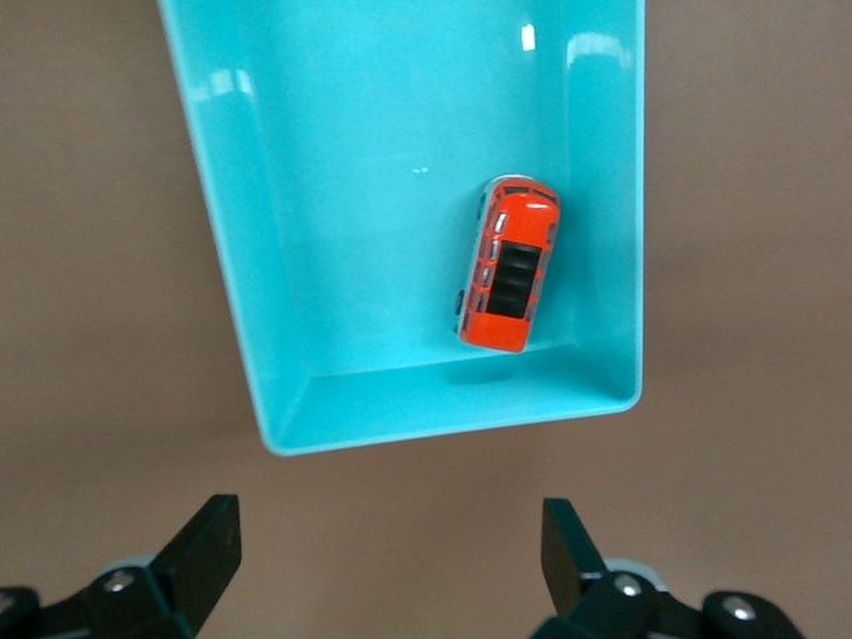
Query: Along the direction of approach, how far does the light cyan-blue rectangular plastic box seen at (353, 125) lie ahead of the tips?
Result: 0.217 m.
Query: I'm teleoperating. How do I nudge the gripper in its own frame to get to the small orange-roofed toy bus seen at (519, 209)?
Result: 0.071 m right, 0.112 m up, 0.184 m forward.
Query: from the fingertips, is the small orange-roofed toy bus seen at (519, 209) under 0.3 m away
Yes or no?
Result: Yes.
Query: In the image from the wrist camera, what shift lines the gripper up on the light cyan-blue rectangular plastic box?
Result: 0.040 m left, 0.173 m up.
